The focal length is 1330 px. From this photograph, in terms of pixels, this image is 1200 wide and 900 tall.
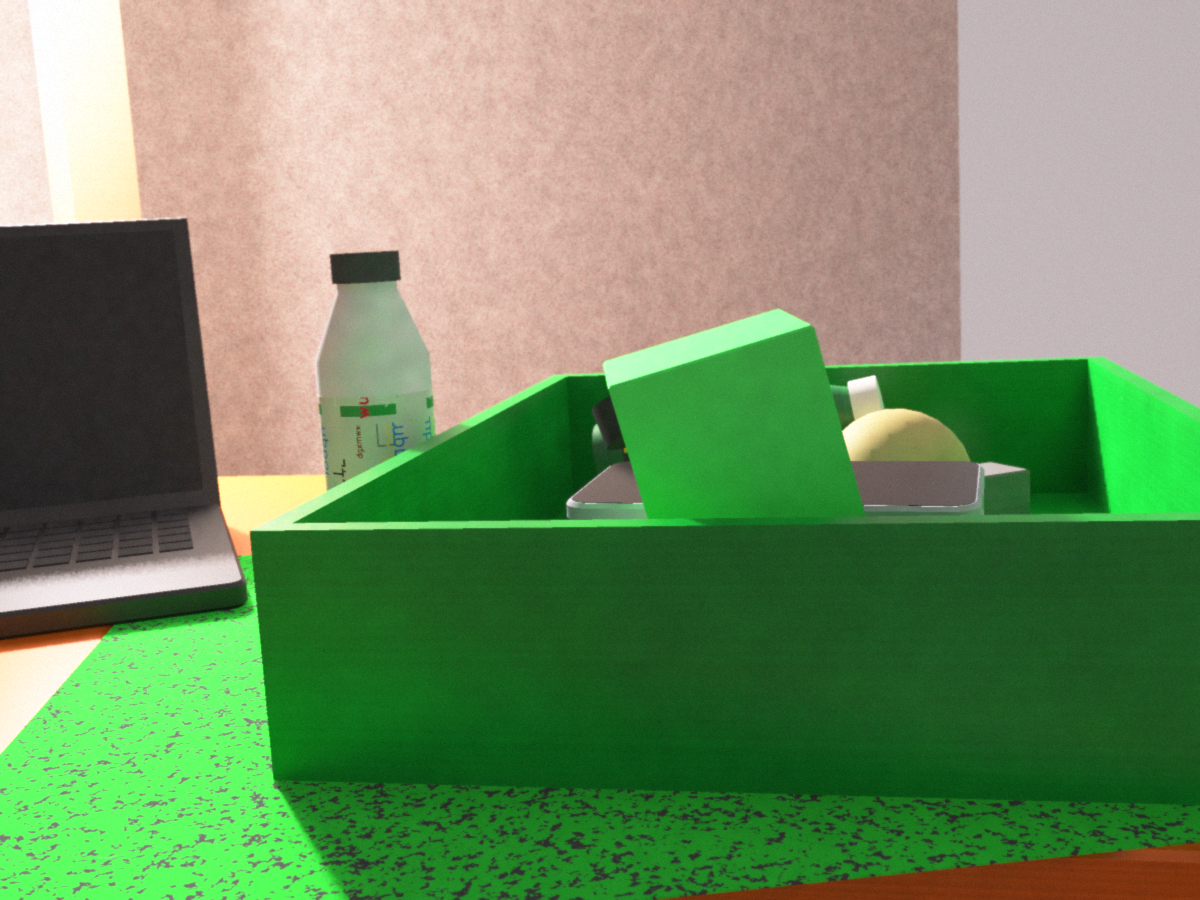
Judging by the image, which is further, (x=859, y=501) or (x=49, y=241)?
(x=49, y=241)

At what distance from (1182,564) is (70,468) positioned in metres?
0.610

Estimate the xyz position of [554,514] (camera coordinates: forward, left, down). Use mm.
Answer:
(718, 25, 35)

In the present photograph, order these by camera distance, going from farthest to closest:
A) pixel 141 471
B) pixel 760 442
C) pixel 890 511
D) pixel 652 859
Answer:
pixel 141 471, pixel 890 511, pixel 760 442, pixel 652 859

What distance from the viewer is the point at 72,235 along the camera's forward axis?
0.793 meters

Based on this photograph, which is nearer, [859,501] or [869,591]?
[869,591]

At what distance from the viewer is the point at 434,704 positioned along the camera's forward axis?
14.81 inches

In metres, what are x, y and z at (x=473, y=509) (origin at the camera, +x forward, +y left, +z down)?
(0.567, 0.054, 0.025)

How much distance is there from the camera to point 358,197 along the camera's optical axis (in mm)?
3891

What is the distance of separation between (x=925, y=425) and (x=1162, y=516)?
0.792 feet

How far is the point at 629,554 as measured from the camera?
358mm

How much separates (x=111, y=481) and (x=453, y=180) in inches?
135.78

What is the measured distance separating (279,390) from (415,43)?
3.674 ft

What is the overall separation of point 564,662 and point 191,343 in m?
0.500

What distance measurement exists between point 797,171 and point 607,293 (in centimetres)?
104.7

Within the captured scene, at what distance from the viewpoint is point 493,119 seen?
4164 mm

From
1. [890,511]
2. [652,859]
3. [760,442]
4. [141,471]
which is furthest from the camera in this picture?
[141,471]

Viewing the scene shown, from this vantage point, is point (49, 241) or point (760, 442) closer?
point (760, 442)

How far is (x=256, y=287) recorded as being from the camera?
3715 mm

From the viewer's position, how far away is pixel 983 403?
2.346 ft

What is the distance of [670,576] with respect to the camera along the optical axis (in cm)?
35.7

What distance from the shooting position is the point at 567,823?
350 millimetres

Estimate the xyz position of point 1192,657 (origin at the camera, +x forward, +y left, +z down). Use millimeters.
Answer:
(335, -150, 52)
